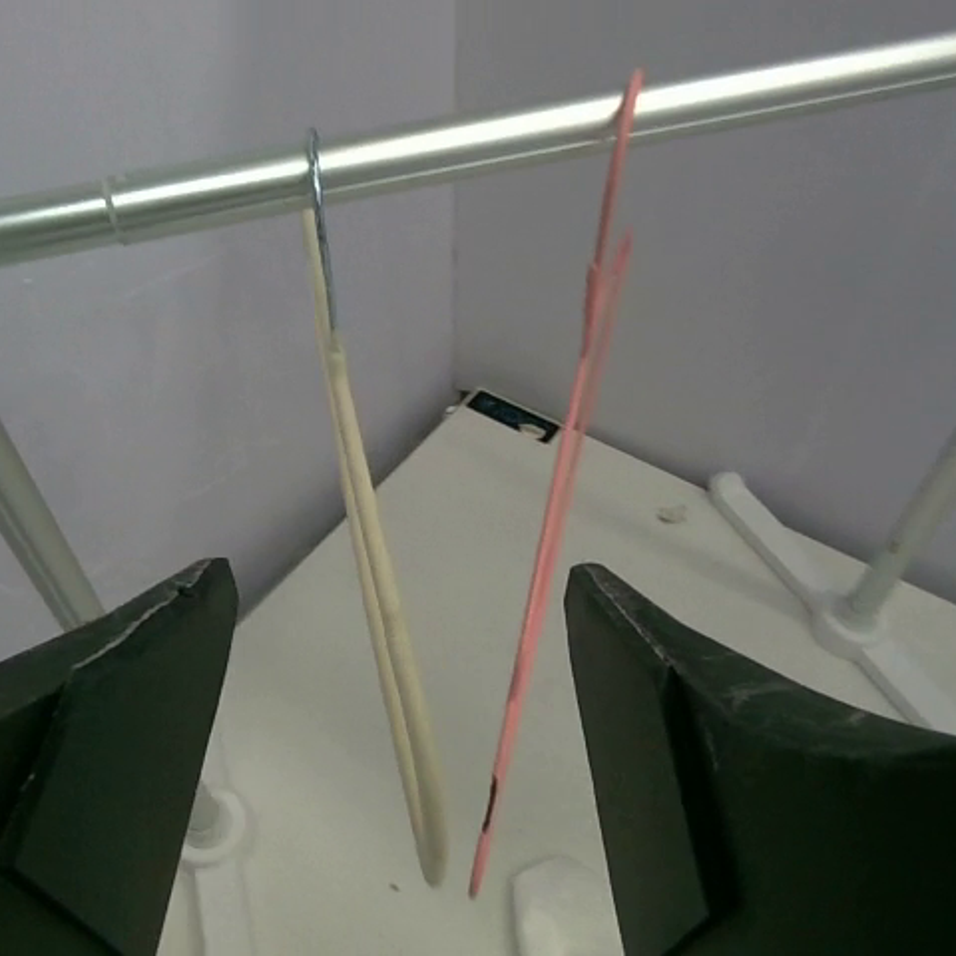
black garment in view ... no
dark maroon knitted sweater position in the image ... not in view
